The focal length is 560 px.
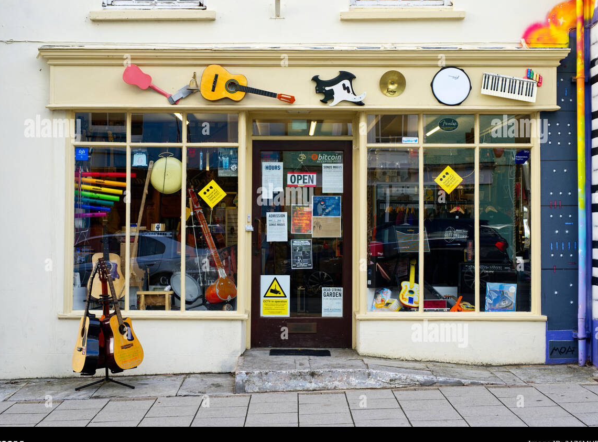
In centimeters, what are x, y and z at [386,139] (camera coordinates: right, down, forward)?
(100, -93, 644)

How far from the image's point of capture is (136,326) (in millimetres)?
6216

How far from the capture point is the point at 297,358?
20.2ft

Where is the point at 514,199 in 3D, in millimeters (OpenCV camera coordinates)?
(2463, -246, 6486)

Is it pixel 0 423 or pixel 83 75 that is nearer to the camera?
pixel 0 423

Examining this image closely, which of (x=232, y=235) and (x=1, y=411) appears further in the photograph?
(x=232, y=235)

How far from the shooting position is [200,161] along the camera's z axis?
21.0 ft

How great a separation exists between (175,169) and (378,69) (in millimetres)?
2542

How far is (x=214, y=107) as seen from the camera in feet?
20.3

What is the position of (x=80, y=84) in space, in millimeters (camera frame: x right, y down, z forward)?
(-2399, -1499, 6117)

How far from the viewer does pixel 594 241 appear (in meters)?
6.29

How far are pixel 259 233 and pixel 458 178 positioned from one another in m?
2.39

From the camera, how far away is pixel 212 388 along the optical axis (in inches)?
226

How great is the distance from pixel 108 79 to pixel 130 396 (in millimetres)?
3371

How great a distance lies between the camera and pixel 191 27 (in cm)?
627

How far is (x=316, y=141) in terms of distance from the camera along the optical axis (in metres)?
6.71

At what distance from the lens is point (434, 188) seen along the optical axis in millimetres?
6483

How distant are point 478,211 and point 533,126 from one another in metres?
1.12

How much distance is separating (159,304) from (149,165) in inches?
62.9

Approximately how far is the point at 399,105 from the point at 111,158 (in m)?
3.29

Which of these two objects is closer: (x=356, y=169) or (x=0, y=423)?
(x=0, y=423)
